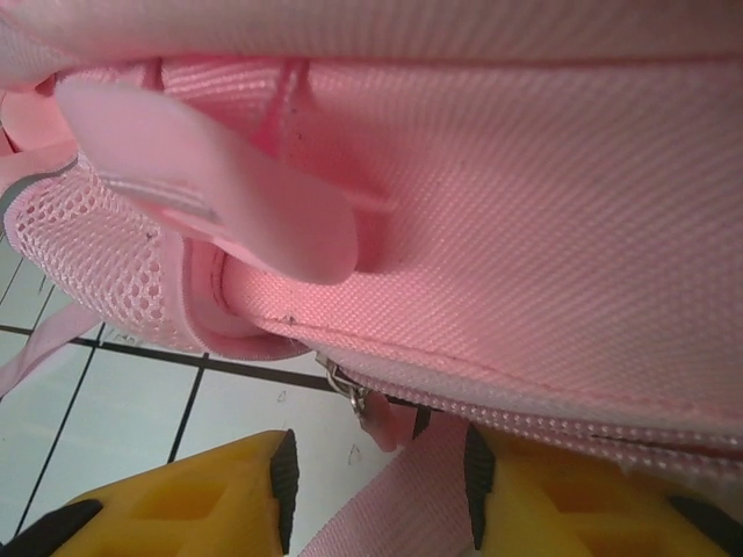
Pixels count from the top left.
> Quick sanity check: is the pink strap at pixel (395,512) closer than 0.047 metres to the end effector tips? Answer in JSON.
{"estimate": true}
